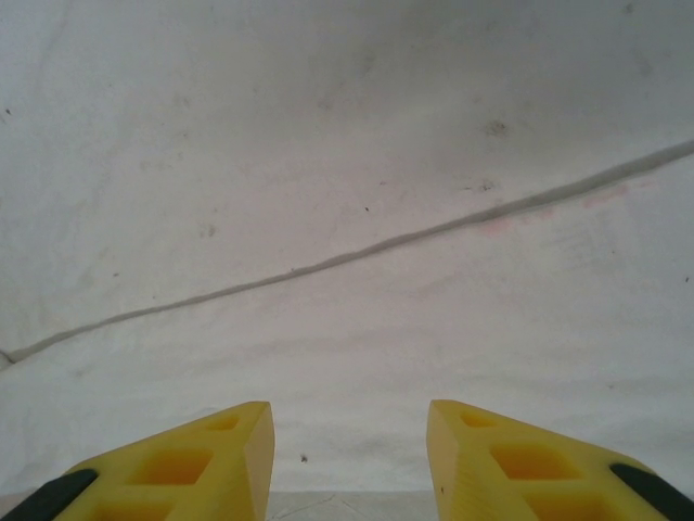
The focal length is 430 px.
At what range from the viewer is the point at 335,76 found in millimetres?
139

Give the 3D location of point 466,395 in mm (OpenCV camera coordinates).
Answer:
(52, 55, 176)

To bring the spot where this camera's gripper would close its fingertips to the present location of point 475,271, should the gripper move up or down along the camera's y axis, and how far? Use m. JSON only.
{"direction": "up", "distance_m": 0.032}

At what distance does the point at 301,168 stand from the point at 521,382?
0.118m

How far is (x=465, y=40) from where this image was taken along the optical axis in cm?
12.4

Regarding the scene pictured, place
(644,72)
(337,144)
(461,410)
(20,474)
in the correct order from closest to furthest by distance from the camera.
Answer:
(461,410), (644,72), (337,144), (20,474)

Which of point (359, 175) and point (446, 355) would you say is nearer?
point (359, 175)

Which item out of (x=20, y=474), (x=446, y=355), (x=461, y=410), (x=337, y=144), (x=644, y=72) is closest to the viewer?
(x=461, y=410)

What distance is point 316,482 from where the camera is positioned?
0.231m

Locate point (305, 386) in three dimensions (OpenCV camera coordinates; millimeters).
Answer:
(-17, 60, 203)

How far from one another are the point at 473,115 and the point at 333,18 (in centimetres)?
5.3

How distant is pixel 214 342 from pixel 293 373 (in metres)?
0.043

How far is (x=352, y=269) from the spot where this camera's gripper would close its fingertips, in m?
0.082

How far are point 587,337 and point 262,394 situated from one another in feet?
0.487

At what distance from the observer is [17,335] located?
0.863 feet

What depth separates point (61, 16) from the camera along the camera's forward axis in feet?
0.528

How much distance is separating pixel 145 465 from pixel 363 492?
0.602 feet

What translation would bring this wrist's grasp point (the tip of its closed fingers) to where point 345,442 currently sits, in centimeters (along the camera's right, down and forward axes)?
(0.0, 5.4, 11.8)

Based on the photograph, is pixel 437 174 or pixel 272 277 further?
pixel 272 277

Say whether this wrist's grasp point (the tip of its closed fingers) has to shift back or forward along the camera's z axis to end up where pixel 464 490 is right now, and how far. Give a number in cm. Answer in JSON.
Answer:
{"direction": "back", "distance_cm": 2.6}

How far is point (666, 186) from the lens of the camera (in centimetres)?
12.3

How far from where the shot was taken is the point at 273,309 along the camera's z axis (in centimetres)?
18.9

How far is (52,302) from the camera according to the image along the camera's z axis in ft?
0.780

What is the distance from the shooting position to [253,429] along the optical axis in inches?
3.04

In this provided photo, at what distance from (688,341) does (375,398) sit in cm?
11.8

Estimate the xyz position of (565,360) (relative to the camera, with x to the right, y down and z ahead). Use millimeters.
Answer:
(82, 36, 156)

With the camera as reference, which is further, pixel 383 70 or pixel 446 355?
pixel 446 355
